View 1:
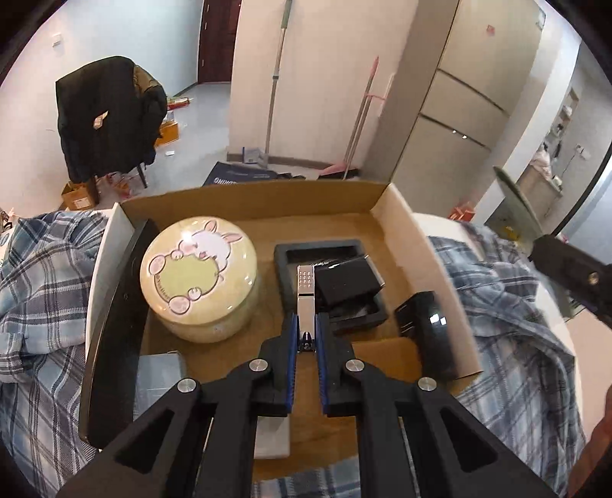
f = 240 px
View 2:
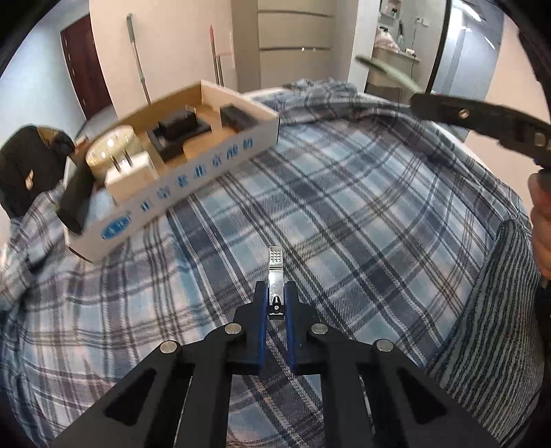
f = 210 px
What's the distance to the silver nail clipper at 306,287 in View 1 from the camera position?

13 centimeters

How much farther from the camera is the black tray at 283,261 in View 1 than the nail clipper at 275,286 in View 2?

4 centimeters

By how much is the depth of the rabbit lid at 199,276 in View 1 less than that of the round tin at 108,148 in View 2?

5 centimeters

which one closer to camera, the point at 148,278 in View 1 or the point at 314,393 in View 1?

the point at 148,278 in View 1

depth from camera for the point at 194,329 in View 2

13 centimeters

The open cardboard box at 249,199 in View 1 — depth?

18 centimeters

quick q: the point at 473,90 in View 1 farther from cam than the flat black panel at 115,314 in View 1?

yes

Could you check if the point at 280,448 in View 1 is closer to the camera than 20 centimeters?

yes

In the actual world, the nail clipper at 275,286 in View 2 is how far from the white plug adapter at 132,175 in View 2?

15 centimeters

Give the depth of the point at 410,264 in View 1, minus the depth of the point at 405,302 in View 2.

6 centimeters

